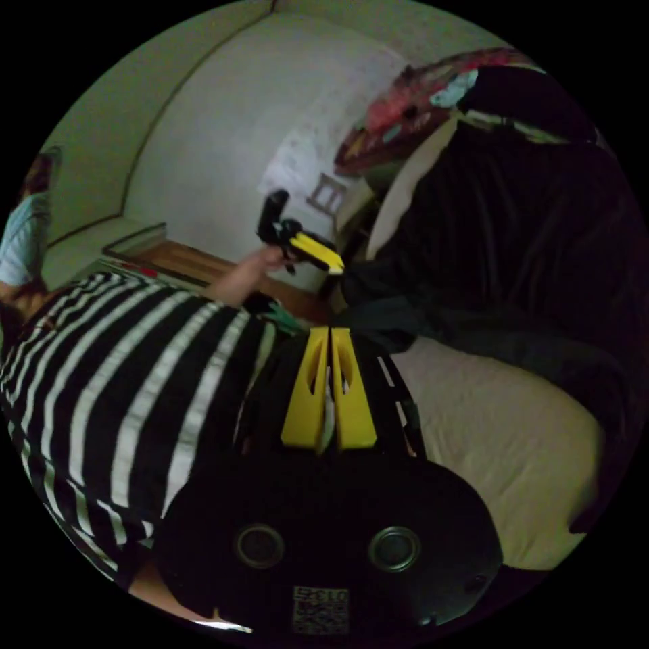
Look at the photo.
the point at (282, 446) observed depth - 5.8 centimetres
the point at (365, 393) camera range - 7.5 centimetres
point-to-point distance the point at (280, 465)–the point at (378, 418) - 3.9 centimetres
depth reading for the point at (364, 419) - 6.6 centimetres
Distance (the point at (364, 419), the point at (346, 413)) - 0.7 centimetres
